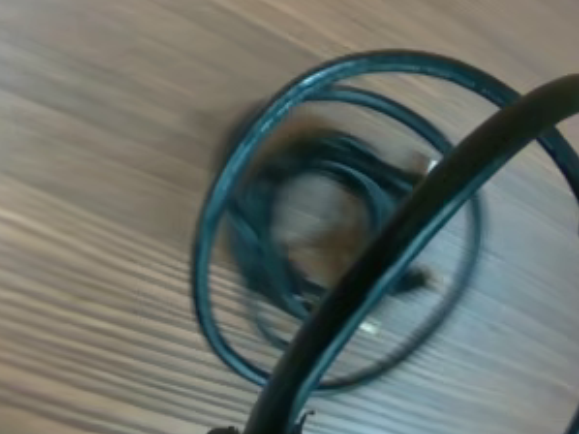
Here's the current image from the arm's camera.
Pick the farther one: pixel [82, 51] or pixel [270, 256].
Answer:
It's pixel [270, 256].
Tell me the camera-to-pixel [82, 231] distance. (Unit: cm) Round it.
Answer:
About 32 centimeters.
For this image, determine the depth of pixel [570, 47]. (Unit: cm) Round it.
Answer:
It's about 39 centimeters away.
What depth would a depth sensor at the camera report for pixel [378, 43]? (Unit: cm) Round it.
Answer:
Roughly 35 centimeters from the viewpoint.
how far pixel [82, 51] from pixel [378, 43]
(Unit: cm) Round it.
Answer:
Approximately 16 centimeters.
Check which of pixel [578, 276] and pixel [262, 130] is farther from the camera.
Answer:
That would be pixel [578, 276].
